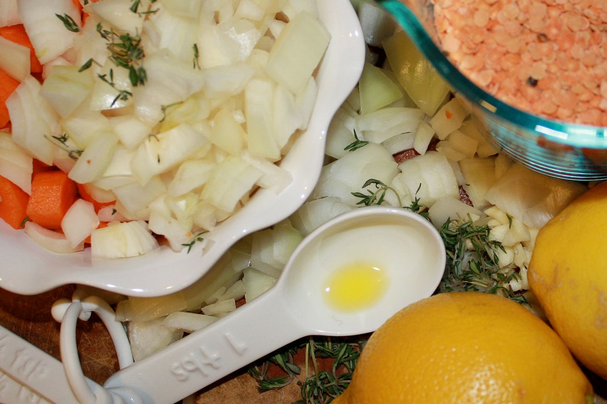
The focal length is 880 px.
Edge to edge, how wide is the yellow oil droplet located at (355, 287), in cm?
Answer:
About 1.6 cm.
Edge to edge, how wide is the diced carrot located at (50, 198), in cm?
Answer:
About 1.8 cm.
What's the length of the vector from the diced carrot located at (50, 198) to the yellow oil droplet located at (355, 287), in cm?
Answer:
10.2 cm
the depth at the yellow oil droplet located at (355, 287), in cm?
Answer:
About 29.7 cm.
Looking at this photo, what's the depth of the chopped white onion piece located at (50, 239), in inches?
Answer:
10.5 in.
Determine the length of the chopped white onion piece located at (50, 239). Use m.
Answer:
Somewhere around 0.019 m.
